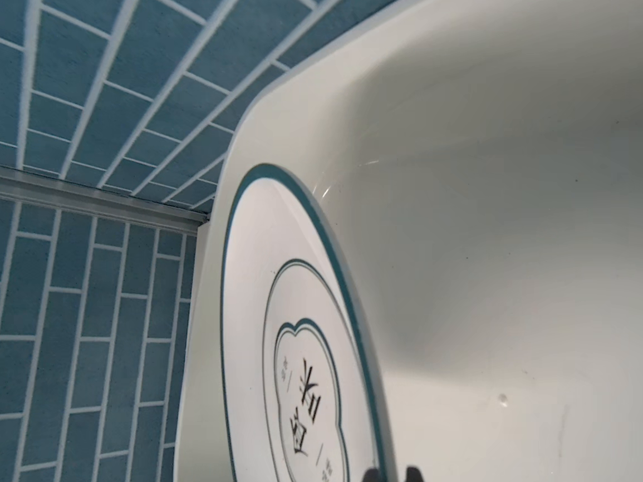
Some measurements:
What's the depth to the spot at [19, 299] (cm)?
about 56.6 cm
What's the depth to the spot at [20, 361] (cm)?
about 55.5 cm
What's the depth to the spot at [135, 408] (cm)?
about 61.4 cm
